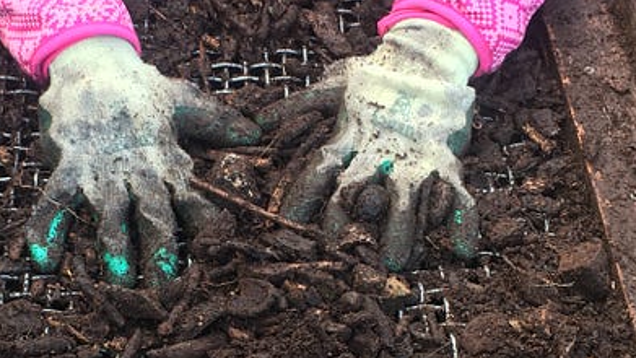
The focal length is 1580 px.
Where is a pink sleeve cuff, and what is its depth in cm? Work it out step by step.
Pixel: (444, 20)
Opposite edges: (396, 4), (492, 49)
Apparent size = √((492 − 396)² + (49 − 4)²) = 106 px
True size ≈ 7.7 cm
Depth = focal length × true size / apparent size = 1580 × 7.7 / 106 = 114.8 cm
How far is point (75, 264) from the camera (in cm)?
108.5
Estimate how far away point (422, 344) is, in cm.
104.5
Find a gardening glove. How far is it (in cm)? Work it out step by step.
Pixel: (396, 142)
Opposite edges: (386, 266), (418, 18)
Apparent size = √((418 − 386)² + (266 − 18)²) = 250 px
True size ≈ 17.6 cm
Depth = focal length × true size / apparent size = 1580 × 17.6 / 250 = 111.2 cm
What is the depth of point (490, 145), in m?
1.164
